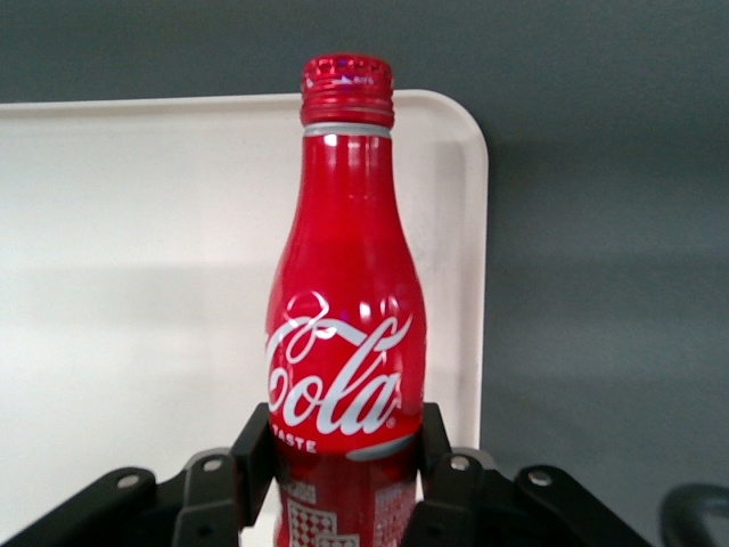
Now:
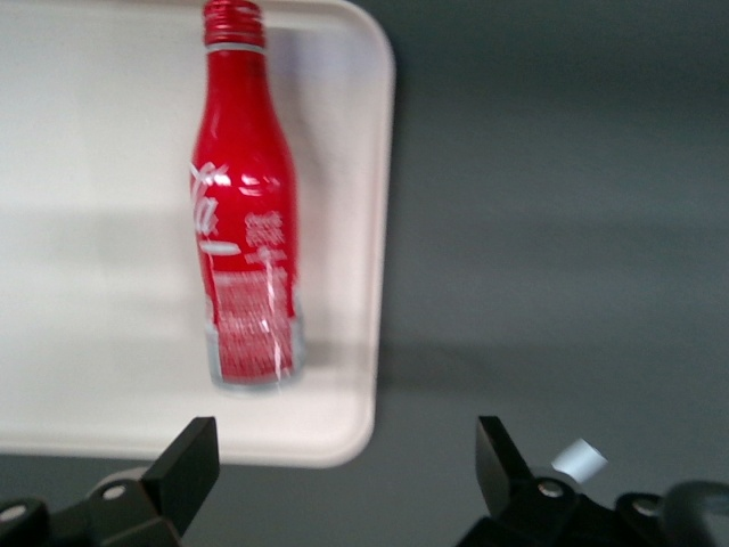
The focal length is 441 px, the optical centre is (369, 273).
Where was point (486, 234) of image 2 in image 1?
[603, 334]
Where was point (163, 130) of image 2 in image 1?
[243, 234]
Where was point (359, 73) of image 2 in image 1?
[449, 165]
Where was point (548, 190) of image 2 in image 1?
[677, 282]
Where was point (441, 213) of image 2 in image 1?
[548, 312]
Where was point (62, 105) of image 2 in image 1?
[145, 214]
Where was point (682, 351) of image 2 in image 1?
out of view
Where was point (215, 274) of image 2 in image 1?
moved
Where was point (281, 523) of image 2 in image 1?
out of view
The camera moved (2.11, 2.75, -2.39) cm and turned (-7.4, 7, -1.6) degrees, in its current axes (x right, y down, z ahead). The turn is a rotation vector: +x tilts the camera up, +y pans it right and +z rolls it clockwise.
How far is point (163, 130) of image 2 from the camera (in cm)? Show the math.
Same point in image 1: (243, 234)
Lens distortion: small
Without the rotation = (243, 234) rotated by (7.4, -7, 1.6) degrees = (181, 168)
Parallax in y = 168 - 130 = 38 px
Pixels from centre = 168 - 273 = -105 px
Depth = (focal length * move down - pixels from centre * move ahead) / parallax = (441 * 2.75 - (-105) * (-2.39)) / 38 = (1212.75 - 250.95) / 38 = 961.8 / 38 = 25.3 cm
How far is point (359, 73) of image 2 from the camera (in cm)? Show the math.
Same point in image 1: (449, 165)
Lens distortion: small
Without the rotation = (449, 165) rotated by (7.4, -7, 1.6) degrees = (400, 106)
Parallax in x = 400 - 359 = 41 px
Pixels from centre = 400 - 369 = 31 px
Depth = (focal length * move right - pixels from centre * move ahead) / parallax = (441 * 2.11 - 31 * (-2.39)) / 41 = (930.51 - (-74.09)) / 41 = 1004.6 / 41 = 24.5 cm
